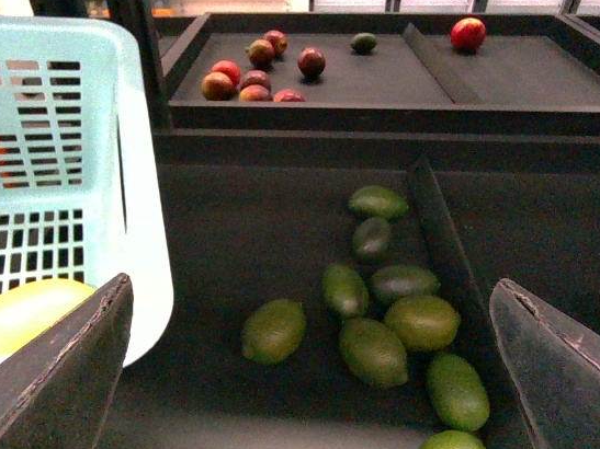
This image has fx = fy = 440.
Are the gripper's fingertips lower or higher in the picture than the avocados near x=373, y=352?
Higher
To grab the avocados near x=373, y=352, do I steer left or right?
Right
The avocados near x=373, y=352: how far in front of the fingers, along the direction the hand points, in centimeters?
About 25.0cm
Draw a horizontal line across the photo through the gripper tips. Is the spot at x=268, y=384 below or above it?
Below
